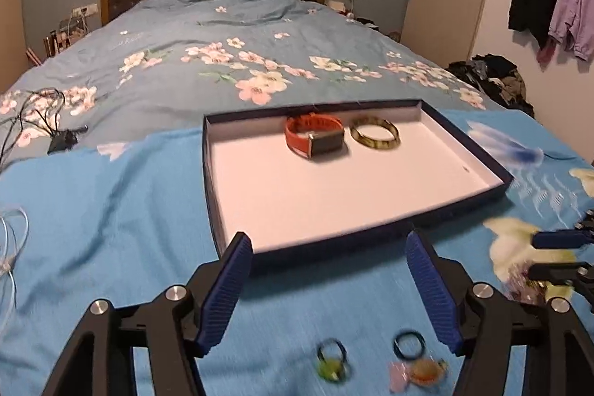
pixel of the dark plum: Not found
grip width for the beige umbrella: Not in this picture
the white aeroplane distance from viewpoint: Not in this picture
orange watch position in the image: (314,137)
